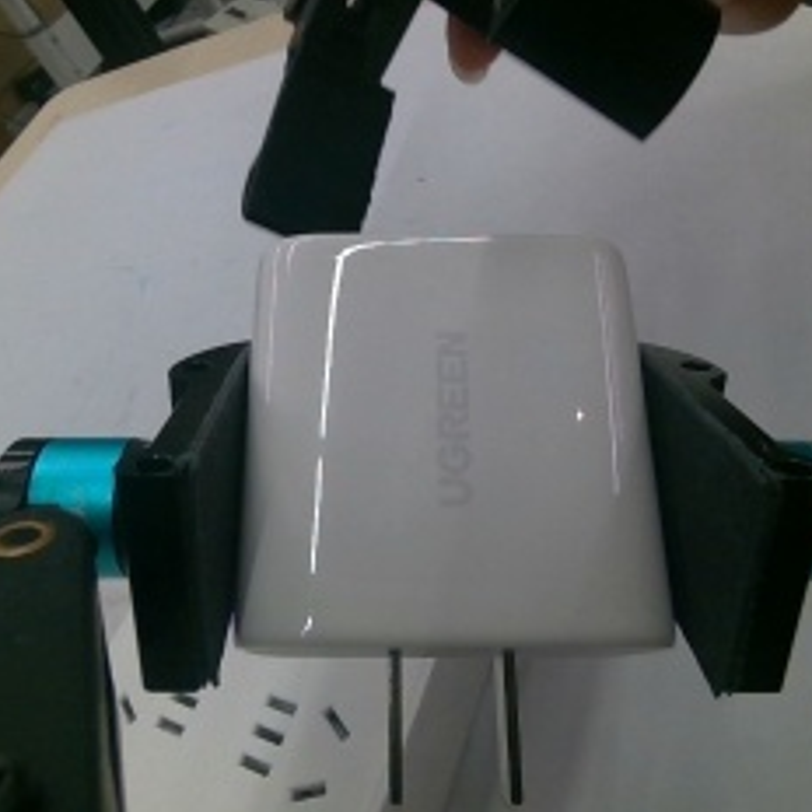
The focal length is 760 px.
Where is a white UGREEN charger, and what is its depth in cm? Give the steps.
Location: (449, 533)
Edge pixels: (449, 240), (455, 650)
Span in pixels = √((455 - 449)² + (650 - 240)²) = 410 px
True span ≈ 5.0 cm
Depth = focal length × true span / span in pixels = 760 × 5.0 / 410 = 9.3 cm
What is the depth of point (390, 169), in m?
0.338
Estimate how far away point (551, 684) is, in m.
0.175
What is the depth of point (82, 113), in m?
0.561
